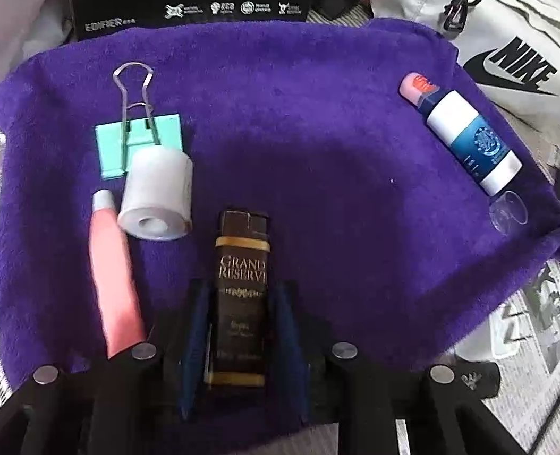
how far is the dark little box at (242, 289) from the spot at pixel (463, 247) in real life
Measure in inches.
5.5 in

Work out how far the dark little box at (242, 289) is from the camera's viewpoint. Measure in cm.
12.5 cm

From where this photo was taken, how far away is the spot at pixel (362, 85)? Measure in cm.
22.6 cm

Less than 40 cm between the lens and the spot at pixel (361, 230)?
Yes

